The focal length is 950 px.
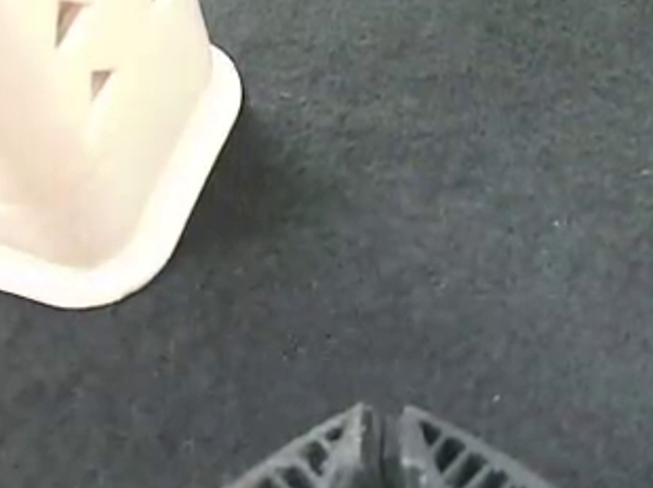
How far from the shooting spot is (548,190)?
19.5 centimetres

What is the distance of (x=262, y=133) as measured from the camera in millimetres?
208

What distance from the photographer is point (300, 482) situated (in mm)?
120

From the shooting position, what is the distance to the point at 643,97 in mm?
204

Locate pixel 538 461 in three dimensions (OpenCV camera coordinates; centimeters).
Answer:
(3.8, 3.9, 16.7)

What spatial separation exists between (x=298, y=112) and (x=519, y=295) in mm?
64

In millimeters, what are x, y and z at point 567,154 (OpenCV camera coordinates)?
(51, -19, 199)

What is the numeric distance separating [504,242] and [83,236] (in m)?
0.08

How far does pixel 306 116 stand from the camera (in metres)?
0.21

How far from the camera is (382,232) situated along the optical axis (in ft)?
0.64

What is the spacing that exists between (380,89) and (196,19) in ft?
0.14

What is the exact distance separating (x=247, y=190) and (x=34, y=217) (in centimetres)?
4.5

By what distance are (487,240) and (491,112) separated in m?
0.03

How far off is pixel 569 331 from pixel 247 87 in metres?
0.09

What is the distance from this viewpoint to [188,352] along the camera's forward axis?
185mm

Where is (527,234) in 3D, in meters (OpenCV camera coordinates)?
(0.041, -0.002, 0.190)

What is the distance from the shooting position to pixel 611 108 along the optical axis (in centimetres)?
20.4

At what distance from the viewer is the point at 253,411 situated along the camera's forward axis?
17.7cm
